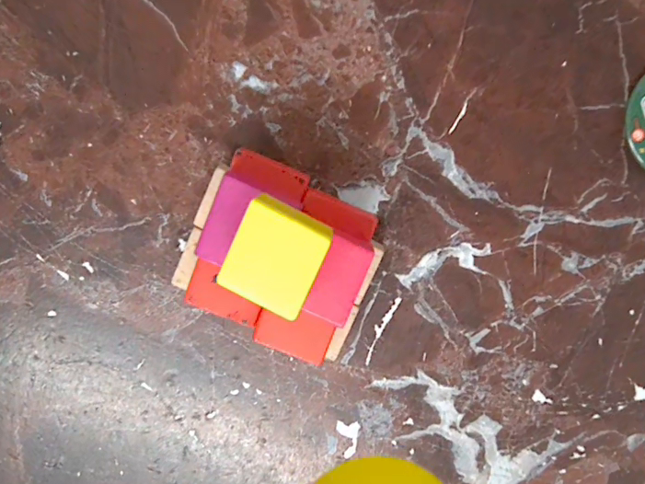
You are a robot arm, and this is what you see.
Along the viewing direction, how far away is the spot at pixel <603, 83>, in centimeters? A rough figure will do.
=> The depth is 26 centimeters.
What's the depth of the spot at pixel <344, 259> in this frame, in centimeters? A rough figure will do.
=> That's 23 centimeters.
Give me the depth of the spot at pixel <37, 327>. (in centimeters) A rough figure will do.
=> Roughly 28 centimeters.
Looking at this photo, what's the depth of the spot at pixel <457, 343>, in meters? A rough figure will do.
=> 0.28 meters, roughly.
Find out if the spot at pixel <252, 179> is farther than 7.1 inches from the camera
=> yes
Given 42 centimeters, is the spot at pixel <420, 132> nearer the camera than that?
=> yes
